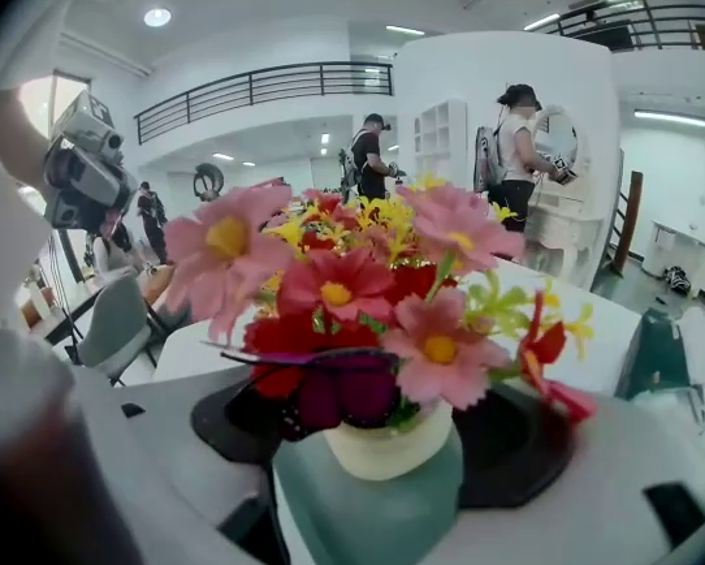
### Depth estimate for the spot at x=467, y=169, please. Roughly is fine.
The spot at x=467, y=169 sits about 195 centimeters away.

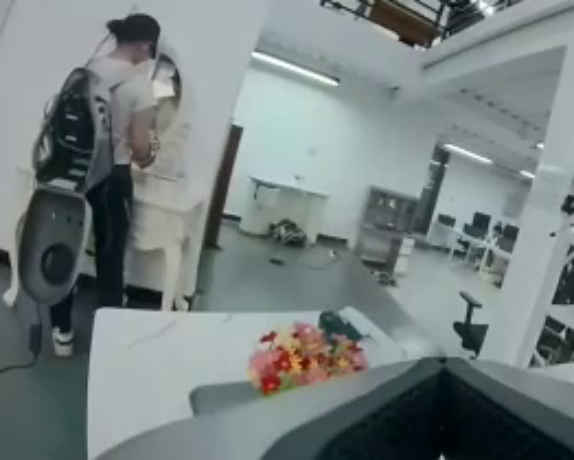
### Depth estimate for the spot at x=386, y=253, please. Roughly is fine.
The spot at x=386, y=253 sits about 510 centimeters away.

